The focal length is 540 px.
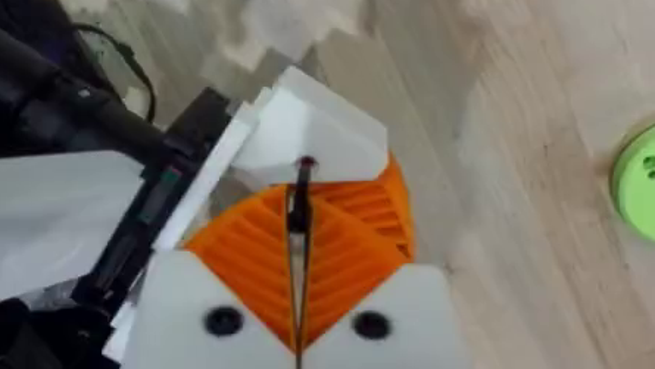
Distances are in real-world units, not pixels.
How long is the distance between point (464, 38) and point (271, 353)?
11.98 inches

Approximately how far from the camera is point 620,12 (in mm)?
353

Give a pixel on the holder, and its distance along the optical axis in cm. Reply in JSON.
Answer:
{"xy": [314, 143], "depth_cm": 20.6}

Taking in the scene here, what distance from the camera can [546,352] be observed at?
45.8 cm

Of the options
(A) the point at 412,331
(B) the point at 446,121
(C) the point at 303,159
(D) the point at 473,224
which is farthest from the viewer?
(D) the point at 473,224

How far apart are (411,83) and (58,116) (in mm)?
242

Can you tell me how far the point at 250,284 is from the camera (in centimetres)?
13.3

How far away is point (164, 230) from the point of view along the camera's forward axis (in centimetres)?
21.3

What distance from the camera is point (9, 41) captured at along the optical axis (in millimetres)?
216

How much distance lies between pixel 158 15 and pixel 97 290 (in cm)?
22.1

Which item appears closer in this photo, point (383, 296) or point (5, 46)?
point (383, 296)

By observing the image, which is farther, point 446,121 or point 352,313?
point 446,121

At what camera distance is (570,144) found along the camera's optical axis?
15.28 inches

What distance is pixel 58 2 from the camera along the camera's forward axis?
377mm

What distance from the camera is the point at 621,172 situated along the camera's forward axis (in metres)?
0.377

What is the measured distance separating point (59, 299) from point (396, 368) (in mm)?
1616

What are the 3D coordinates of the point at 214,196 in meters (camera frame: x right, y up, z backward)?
(-0.092, -0.010, -0.430)

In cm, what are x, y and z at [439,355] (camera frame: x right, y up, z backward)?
(2.3, -3.6, -11.5)
